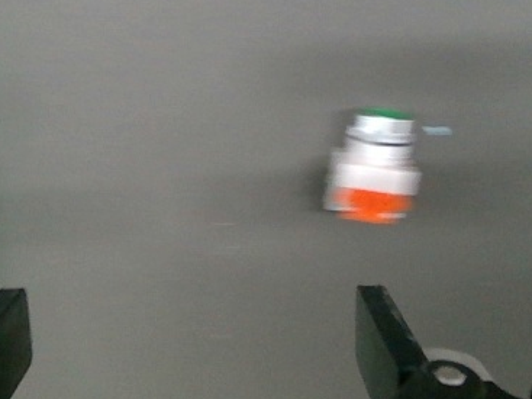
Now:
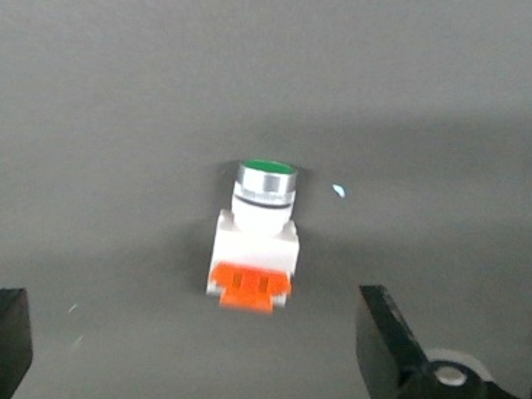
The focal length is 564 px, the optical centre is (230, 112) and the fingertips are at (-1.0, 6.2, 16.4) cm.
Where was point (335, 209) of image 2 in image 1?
[442, 144]
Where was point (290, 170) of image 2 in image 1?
[411, 115]
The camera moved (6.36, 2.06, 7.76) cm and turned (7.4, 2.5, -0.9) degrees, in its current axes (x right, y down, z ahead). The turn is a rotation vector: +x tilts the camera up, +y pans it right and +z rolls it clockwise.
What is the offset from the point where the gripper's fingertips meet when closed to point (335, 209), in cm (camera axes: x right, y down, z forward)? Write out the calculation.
Match in image 1: (442, 144)
Lens distortion: small
Without the rotation = (442, 144) rotated by (-7.4, -2.5, 0.9) degrees = (416, 220)
Shift in x = 416 - 335 = 81 px
Pixels from centre = 416 - 230 = 186 px
Depth = (focal length * move right - pixels from centre * move ahead) / shift = (564 * 6.36 - 186 * 7.76) / 81 = (3587.04 - 1443.36) / 81 = 2143.68 / 81 = 26.5 cm
Right of the camera = (x - centre x) * depth / focal length = (335 - 230) * 26.5 / 564 = 4.9 cm
Down from the camera = (y - centre y) * depth / focal length = (209 - 112) * 26.5 / 564 = 4.6 cm
From the fingertips = (right, down, depth) - fingertips = (4.9, 4.6, 26.5) - (-1.0, 6.2, 16.4) = (5.9, -1.6, 10.1) cm
If I closed now, would that point be between the fingertips? no
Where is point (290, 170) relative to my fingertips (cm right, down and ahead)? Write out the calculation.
Match in image 1: (411, 115)
Lens distortion: small
Without the rotation = (411, 115) rotated by (-7.4, -2.5, 0.9) degrees = (385, 190)
Shift in x = 385 - 290 = 95 px
Pixels from centre = 385 - 230 = 155 px
Depth = (focal length * move right - pixels from centre * move ahead) / shift = (564 * 6.36 - 155 * 7.76) / 95 = (3587.04 - 1202.8) / 95 = 2384.24 / 95 = 25.1 cm
Right of the camera = (x - centre x) * depth / focal length = (290 - 230) * 25.1 / 564 = 2.7 cm
Down from the camera = (y - centre y) * depth / focal length = (170 - 112) * 25.1 / 564 = 2.6 cm
From the fingertips = (right, down, depth) - fingertips = (2.7, 2.6, 25.1) - (-1.0, 6.2, 16.4) = (3.7, -3.6, 8.7) cm
If I closed now, would that point be between the fingertips? no
